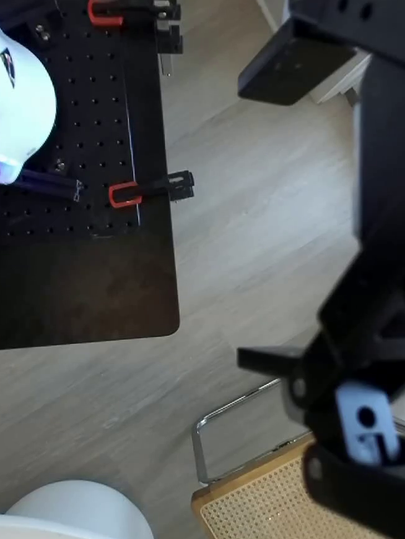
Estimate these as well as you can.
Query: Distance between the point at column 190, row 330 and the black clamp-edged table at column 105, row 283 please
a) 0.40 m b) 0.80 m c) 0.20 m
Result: b
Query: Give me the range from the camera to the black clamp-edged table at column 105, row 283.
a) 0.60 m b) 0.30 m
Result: a
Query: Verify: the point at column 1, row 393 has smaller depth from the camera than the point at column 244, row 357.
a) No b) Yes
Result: a
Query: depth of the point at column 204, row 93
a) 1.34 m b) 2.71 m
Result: a
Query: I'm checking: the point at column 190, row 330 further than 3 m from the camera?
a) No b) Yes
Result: a
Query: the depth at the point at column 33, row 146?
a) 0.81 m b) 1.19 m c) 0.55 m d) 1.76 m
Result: c
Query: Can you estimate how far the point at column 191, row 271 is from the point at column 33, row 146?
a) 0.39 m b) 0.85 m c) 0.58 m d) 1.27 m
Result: b
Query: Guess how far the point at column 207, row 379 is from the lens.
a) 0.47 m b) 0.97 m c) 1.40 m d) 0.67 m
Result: c
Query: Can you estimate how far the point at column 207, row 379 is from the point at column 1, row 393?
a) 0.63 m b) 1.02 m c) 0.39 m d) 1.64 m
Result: a
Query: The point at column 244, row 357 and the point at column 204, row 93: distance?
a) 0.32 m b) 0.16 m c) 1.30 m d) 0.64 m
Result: c
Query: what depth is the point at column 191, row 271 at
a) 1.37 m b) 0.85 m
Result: a
